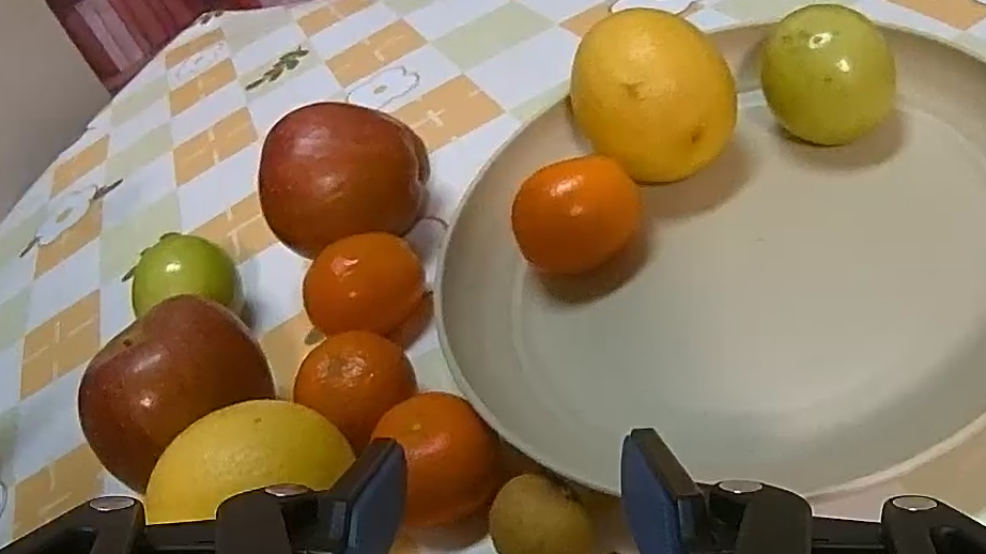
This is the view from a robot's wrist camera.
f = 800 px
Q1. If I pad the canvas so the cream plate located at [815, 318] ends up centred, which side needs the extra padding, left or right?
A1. Right

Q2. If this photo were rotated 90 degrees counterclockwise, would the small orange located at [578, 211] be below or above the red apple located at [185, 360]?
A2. Above

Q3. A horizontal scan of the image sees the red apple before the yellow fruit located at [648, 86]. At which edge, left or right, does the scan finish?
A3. Right

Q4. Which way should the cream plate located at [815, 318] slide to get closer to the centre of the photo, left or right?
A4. Left

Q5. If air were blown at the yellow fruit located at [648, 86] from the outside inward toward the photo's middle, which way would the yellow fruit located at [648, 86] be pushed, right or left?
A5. Left

